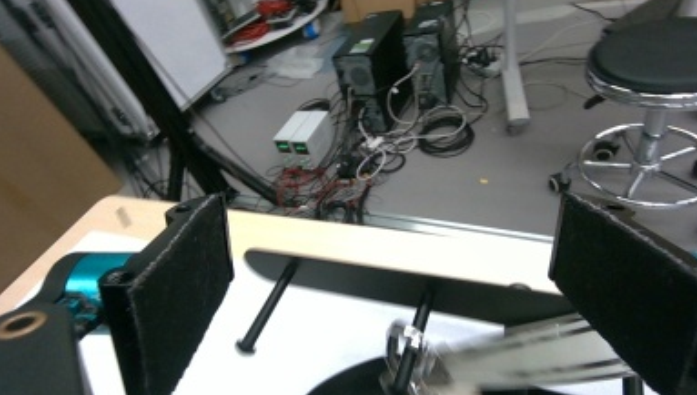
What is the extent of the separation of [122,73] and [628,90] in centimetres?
129.1

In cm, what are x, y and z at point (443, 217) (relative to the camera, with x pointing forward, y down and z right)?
(121.8, 6.2, 29.1)

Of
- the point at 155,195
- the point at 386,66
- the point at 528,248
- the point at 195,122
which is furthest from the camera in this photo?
the point at 195,122

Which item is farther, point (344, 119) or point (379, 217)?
point (344, 119)

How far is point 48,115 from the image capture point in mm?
1511

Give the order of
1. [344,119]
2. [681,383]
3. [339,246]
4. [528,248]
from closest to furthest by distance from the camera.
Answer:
[681,383]
[528,248]
[339,246]
[344,119]

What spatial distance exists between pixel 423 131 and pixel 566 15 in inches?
41.36

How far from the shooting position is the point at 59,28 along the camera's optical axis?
1.488 meters

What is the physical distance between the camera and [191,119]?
212.3 centimetres

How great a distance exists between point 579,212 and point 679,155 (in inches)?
49.33

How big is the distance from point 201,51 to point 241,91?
28.6cm

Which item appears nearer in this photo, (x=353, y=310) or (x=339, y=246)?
(x=353, y=310)

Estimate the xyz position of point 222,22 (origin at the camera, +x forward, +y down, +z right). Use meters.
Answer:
(2.545, -1.129, -0.812)

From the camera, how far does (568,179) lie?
1142 millimetres

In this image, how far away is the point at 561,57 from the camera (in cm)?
165.6

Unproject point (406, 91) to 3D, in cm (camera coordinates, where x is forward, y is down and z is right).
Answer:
(162.0, -43.2, 23.8)

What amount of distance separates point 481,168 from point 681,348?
52.23 inches

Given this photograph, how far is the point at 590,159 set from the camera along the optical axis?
3.852 feet

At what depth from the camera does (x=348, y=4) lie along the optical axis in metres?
2.187

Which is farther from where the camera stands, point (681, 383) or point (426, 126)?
point (426, 126)

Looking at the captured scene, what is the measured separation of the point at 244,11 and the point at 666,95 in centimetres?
244.8

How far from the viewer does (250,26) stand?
8.087 ft

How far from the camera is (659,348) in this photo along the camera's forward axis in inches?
2.64
